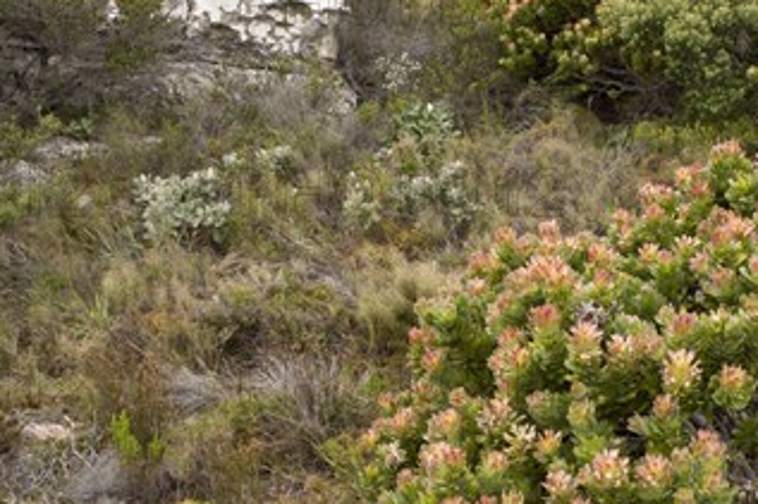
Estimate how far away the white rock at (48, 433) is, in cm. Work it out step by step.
Edges: (21, 431), (75, 433)
Actual span ≈ 23.6 cm
Span in pixels = √((75 - 21)² + (433 - 431)²) = 54 px
Focal length ≈ 1020 px
Distance from the camera = focal length × actual span / span in pixels = 1020 × 23.6 / 54 = 445.8 cm
